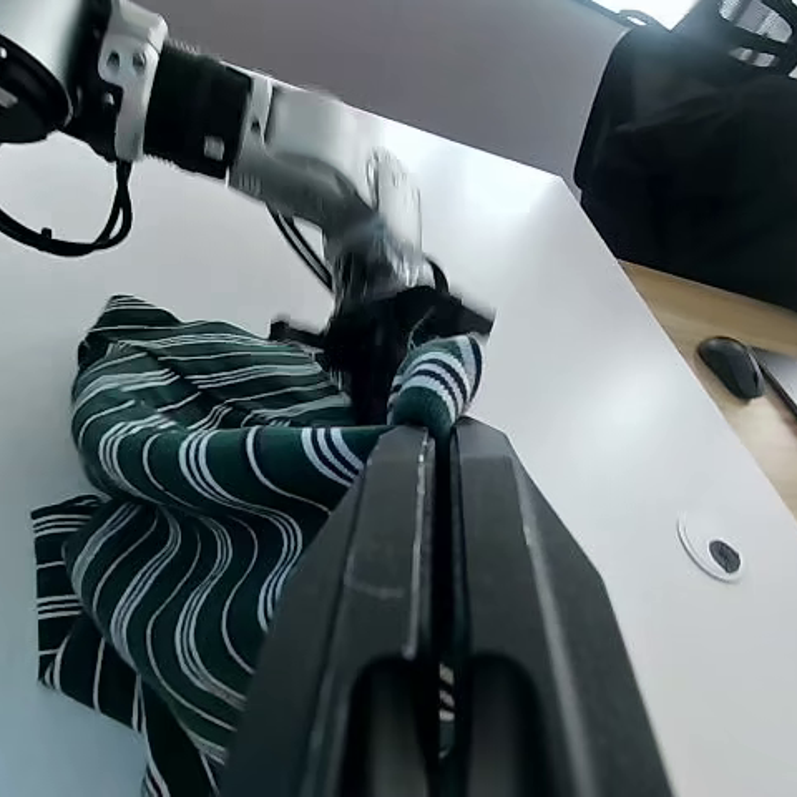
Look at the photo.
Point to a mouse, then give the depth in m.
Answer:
(734, 367), 0.667 m
